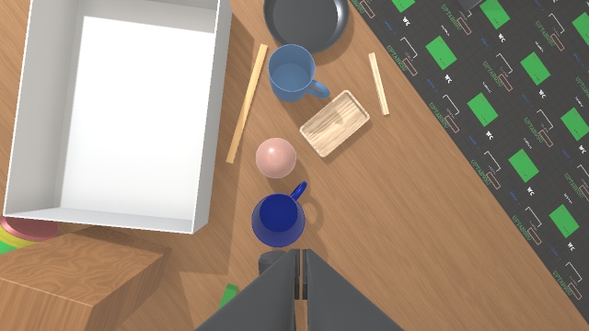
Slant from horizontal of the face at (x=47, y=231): 90 deg
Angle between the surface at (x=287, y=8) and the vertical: 90 deg
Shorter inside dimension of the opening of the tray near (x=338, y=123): 6.0cm
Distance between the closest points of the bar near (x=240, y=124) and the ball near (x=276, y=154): 4.3cm
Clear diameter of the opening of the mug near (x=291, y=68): 7.1cm
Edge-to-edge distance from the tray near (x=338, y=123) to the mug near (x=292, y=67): 1.5cm
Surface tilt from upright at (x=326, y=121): 90 deg
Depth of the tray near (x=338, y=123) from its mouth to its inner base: 1.0cm
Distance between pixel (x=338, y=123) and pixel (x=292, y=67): 12.9cm
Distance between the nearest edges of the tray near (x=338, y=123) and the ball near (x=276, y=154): 3.1cm
